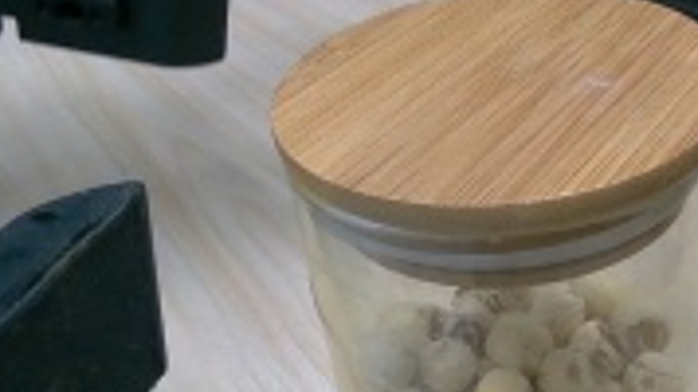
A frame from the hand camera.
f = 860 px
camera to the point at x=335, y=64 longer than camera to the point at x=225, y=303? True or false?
False.

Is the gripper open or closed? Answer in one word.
Open

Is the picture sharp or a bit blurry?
A bit blurry

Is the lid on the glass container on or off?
On, covering the top

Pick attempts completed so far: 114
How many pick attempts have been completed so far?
114 pick attempts

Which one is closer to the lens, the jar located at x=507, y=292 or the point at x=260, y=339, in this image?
jar located at x=507, y=292

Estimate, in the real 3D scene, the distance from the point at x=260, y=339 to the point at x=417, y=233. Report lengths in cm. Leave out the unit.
12.3

